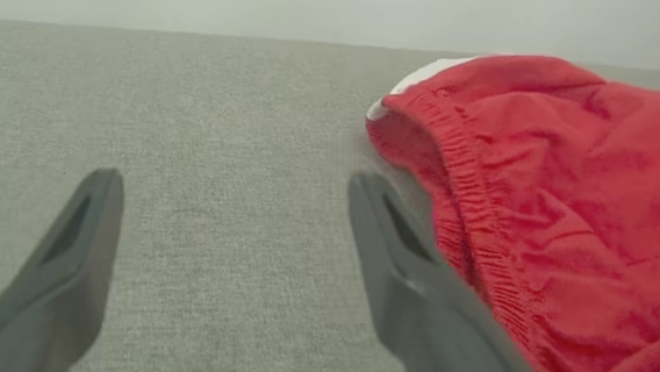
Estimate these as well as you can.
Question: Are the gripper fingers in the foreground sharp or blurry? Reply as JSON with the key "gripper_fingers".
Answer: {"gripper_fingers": "blurry"}

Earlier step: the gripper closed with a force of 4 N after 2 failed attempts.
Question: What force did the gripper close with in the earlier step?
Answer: The gripper closed with a force of 4 N.

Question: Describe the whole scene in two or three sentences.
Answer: A crumpled red piece of fabric with a gathered, ribbed-looking edge lies on the right side of a grey textured surface, with a bit of white showing at its upper left. Two blurry grey gripper fingers reach in from the bottom, and a pale band runs along the top. The rest of the surface is empty.

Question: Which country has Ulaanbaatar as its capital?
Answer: Ulaanbaatar is the capital of Mongolia.

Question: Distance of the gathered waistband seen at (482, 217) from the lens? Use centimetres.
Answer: 25.9 cm

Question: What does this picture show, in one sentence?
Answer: It shows a red cloth item with a gathered edge on a grey textured surface, seen between and beyond two grey gripper fingers.

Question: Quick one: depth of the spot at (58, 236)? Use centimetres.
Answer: 8.3 cm

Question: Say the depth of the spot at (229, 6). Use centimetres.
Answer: 61.1 cm

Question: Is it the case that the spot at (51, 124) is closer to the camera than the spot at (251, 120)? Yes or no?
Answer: Yes

